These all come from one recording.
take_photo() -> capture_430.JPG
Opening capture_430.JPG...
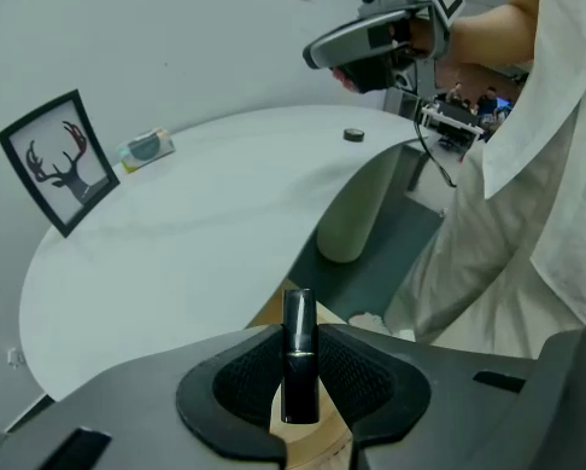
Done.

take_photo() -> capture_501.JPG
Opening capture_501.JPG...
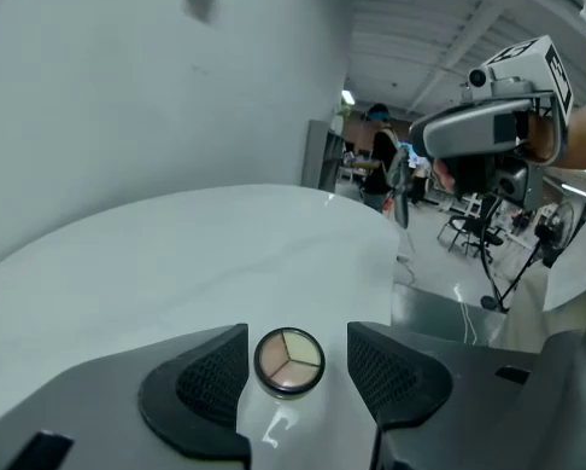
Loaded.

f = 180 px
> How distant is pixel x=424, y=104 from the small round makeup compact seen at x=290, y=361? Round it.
Roughly 5.18 metres.
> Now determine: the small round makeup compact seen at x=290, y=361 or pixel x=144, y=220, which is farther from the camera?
Pixel x=144, y=220 is further away.
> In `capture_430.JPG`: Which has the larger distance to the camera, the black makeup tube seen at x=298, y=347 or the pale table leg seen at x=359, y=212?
The pale table leg is the more distant one.
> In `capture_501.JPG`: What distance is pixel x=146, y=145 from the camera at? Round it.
I'd say 0.34 metres.
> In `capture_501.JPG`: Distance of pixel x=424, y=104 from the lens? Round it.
Around 3.07 metres.
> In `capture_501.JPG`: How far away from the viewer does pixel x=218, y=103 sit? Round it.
0.48 metres, roughly.
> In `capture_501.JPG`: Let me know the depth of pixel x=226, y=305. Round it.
0.16 metres, roughly.
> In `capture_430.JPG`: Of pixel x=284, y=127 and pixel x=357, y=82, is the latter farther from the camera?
No
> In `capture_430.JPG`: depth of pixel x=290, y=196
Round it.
I'd say 0.23 metres.
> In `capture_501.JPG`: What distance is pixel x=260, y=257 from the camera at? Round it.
Roughly 0.23 metres.
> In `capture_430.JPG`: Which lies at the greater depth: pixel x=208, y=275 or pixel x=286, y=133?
I'd go with pixel x=286, y=133.
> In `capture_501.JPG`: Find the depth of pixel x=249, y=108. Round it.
It's roughly 0.61 metres from the lens.
